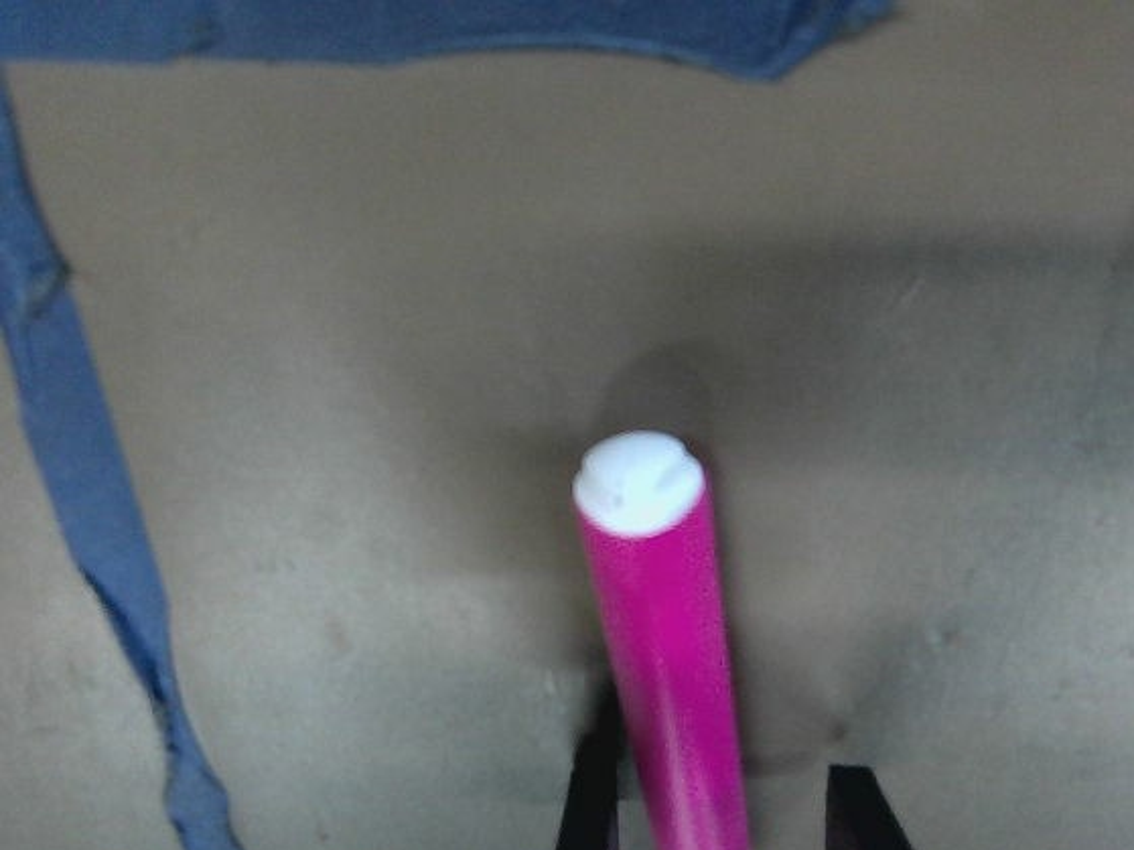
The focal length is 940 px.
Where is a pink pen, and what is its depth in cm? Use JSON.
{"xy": [642, 498], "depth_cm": 10.5}
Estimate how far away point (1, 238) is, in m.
0.094
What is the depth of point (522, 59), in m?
0.089
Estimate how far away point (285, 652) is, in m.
0.130
